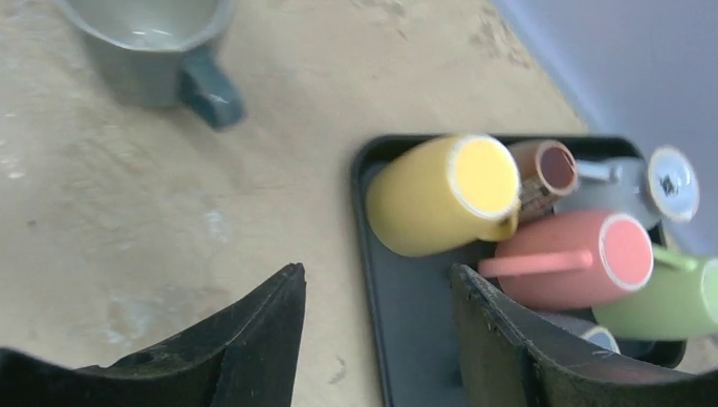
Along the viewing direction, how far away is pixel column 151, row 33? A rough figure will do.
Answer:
About 31 cm.
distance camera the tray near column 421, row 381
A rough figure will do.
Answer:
About 35 cm.
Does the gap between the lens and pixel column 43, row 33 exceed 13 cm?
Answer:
Yes.
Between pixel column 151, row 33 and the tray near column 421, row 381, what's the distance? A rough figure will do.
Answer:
About 32 cm.
